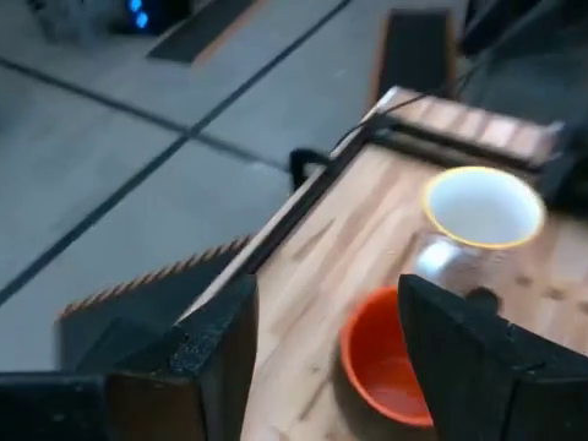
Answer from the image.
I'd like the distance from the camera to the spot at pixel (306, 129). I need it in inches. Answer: That's 98.2 inches.
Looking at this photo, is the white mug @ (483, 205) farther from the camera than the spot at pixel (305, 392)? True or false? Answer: False.
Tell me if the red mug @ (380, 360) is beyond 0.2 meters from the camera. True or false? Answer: True.
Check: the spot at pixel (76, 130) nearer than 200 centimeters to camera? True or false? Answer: False.
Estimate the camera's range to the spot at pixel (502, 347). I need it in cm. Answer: That's 6.5 centimeters.
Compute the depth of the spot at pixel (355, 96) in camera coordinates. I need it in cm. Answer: 268.6 centimeters.
